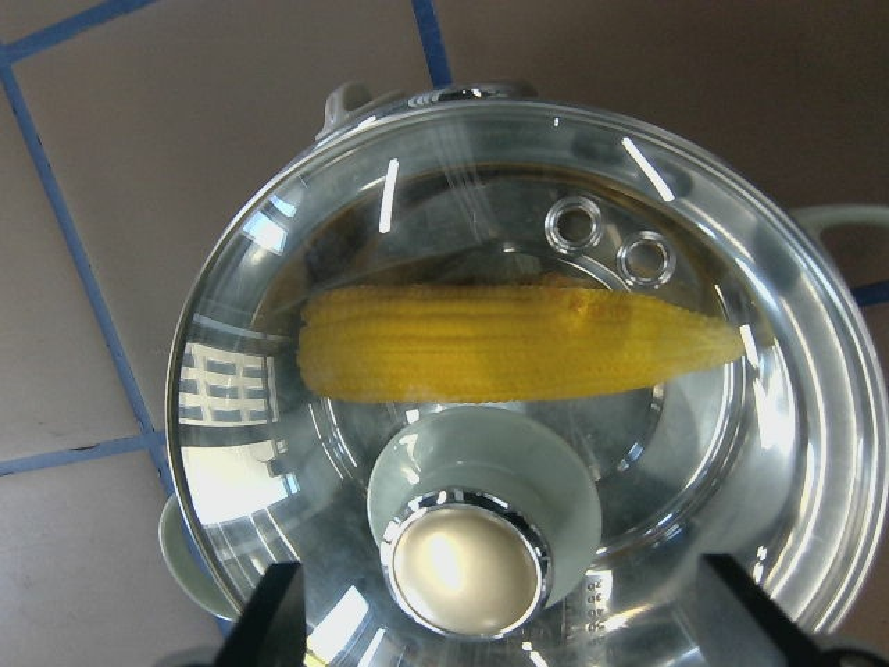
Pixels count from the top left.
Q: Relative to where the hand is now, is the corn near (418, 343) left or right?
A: left
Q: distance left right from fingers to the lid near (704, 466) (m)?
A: right 0.097 meters
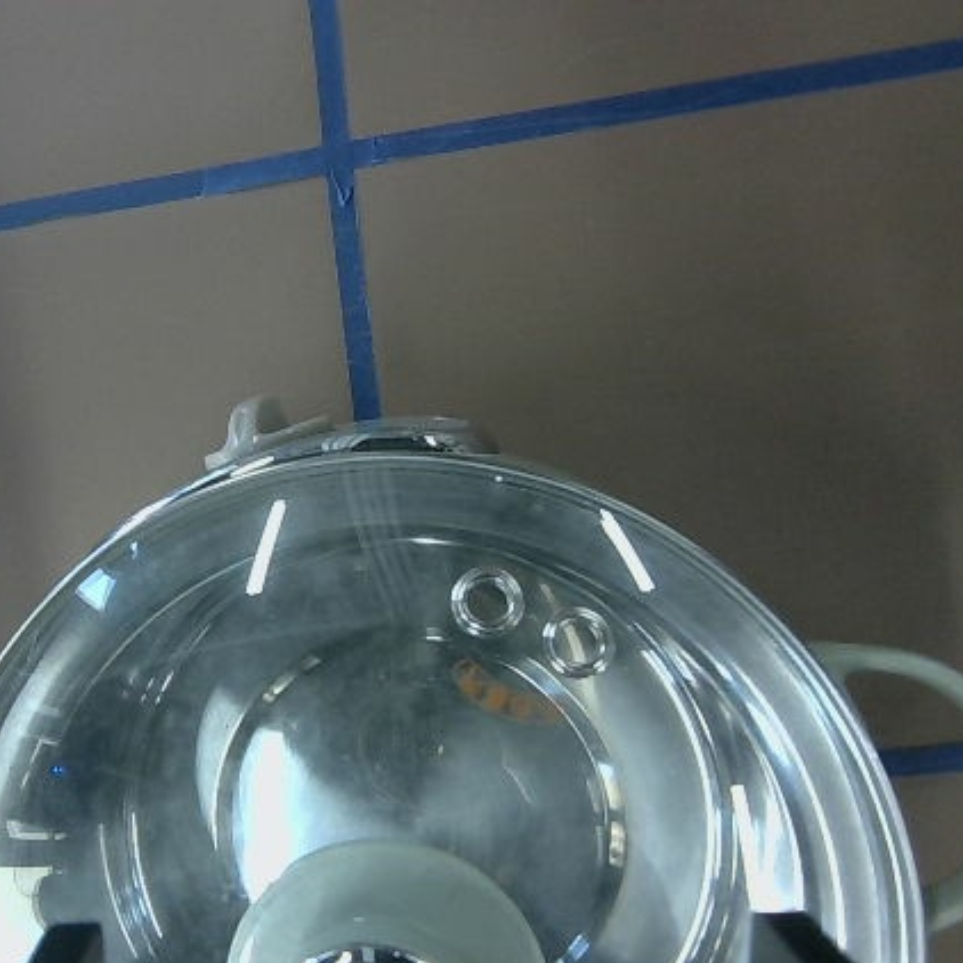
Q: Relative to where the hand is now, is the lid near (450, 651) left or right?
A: right
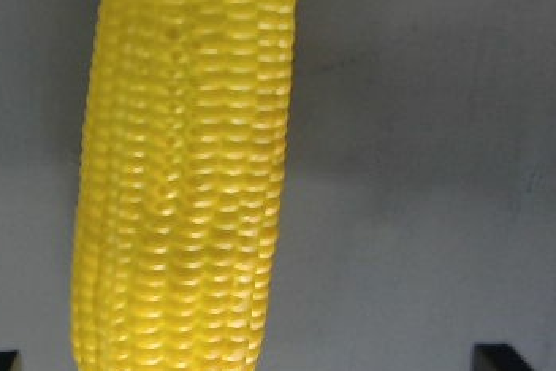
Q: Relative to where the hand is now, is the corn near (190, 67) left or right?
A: left
